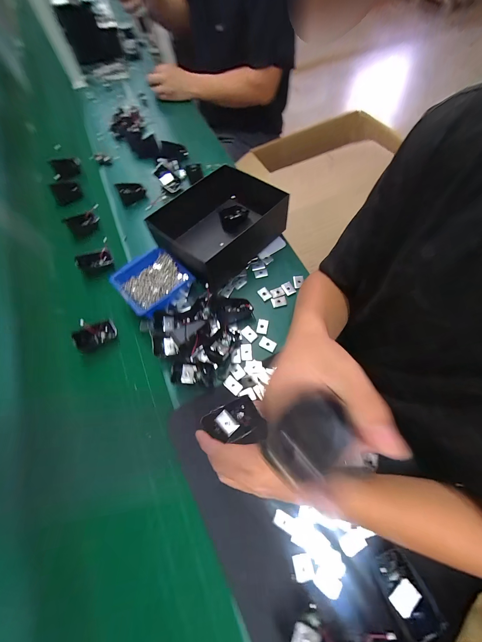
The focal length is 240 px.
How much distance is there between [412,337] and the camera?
9.78 inches

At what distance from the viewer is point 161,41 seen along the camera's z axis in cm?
75.3

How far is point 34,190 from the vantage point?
1.349 metres

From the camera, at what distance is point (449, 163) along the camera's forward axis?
188 millimetres

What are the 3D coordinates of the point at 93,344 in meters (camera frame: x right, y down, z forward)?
(-0.273, 0.043, 0.446)

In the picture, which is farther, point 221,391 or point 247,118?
point 247,118

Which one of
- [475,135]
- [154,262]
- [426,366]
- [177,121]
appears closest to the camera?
[475,135]

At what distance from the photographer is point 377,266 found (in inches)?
10.47

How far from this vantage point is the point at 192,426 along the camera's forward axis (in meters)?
0.406

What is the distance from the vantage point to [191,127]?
2.563 feet

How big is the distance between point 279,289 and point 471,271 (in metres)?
0.321

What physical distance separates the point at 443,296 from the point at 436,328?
0.033 meters

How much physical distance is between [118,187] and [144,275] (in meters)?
0.295

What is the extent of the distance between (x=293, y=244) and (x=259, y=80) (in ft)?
1.661

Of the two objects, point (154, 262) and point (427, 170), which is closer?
point (427, 170)

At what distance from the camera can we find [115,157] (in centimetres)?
67.4

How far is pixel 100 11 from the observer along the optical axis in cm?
89.9

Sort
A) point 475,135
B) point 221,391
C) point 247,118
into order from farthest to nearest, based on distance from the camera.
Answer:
point 247,118 → point 221,391 → point 475,135

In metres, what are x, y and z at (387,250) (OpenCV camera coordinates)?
(0.151, -0.073, 0.248)

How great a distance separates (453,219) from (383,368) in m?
0.189

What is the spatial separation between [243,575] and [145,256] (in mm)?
523

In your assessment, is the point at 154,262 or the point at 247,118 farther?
the point at 247,118

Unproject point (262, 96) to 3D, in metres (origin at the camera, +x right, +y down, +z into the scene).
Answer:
(0.069, -0.724, 0.772)
